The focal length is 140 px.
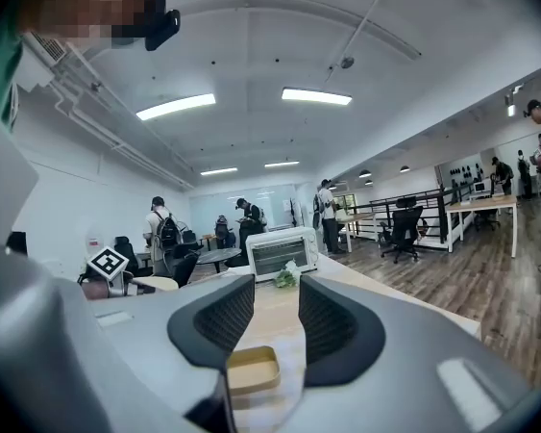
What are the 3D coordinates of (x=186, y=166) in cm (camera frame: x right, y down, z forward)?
(-307.3, -176.3, 471.3)

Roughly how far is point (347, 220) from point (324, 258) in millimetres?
2224

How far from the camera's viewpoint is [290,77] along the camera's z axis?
6.915 ft

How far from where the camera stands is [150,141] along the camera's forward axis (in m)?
3.001

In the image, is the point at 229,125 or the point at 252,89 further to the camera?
the point at 229,125

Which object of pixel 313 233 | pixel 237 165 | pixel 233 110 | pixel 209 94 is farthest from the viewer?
pixel 237 165

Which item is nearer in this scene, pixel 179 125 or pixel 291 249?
pixel 291 249

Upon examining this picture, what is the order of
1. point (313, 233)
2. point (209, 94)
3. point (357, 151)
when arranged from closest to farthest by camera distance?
point (313, 233), point (209, 94), point (357, 151)

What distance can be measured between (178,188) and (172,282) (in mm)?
5113

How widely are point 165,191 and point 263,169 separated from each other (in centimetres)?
374.9

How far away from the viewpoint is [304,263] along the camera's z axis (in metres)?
0.859

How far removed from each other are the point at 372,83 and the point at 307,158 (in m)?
3.929

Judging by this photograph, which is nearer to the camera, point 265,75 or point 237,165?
point 265,75

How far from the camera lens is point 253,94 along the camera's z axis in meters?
2.498

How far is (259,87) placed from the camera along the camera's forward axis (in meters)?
2.305

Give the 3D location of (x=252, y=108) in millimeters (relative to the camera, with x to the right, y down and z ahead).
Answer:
(-460, -2584, 2931)

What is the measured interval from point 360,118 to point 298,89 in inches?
98.72

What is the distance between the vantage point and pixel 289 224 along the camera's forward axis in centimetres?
571.9

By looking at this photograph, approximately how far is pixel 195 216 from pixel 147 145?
3.077m

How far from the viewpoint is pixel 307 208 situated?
5.908m

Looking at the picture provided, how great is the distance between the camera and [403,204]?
1684 millimetres

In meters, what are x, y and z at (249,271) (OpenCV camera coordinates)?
(-0.160, 0.417, 1.061)

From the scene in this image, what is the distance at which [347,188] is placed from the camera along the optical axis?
6.402m
